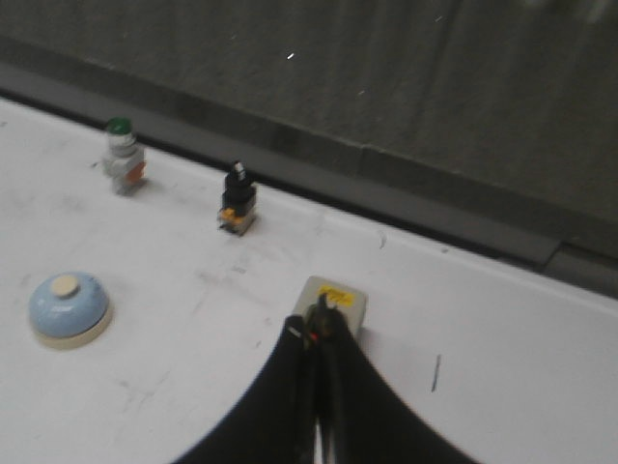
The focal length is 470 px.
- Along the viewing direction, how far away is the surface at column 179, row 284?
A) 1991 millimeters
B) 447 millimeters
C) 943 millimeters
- B
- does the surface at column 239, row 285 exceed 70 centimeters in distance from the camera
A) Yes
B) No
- B
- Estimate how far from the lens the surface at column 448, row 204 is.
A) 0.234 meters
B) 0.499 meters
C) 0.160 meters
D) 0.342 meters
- B
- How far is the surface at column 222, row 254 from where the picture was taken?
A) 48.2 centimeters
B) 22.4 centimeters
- A
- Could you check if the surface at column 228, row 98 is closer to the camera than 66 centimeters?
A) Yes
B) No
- A
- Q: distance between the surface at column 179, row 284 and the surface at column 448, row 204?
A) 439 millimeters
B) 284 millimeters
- B
